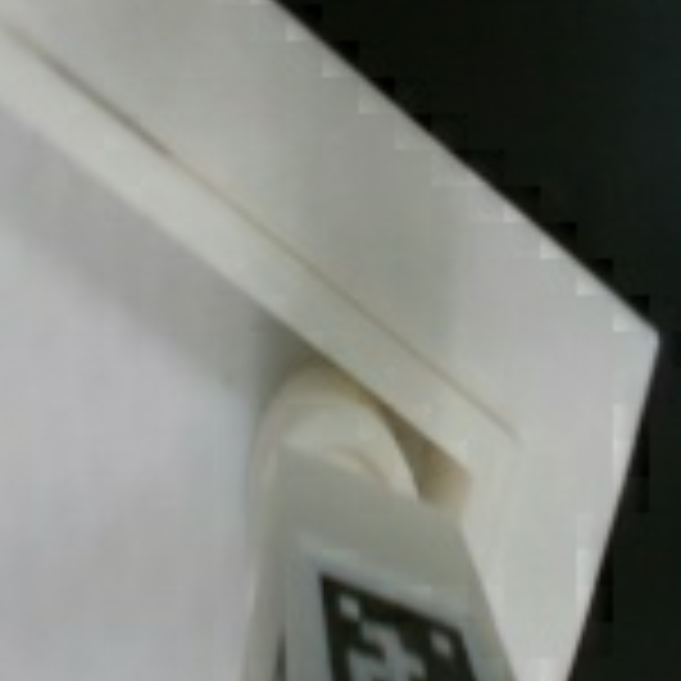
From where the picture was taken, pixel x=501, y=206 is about 12.9cm away.
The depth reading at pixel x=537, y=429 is 13.2cm.
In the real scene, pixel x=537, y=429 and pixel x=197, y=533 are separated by 7.1cm, point to point.
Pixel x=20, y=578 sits 14.8cm from the camera.
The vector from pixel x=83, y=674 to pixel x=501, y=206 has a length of 10.1cm.
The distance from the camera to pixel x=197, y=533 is 15.1cm.
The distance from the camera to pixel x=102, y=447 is 14.7cm.
